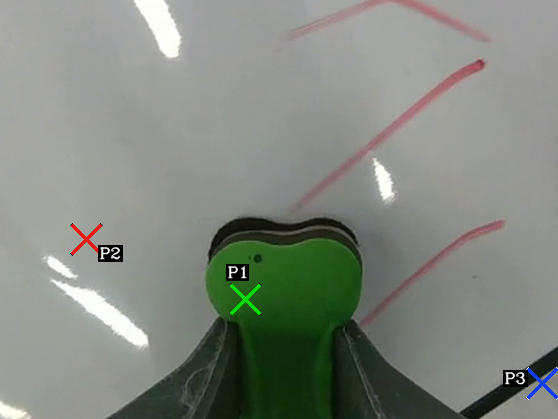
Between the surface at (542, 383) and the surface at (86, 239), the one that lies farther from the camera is the surface at (542, 383).
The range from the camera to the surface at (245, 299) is 13.1 cm.
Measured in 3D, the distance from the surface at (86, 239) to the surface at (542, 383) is 15.1 cm.
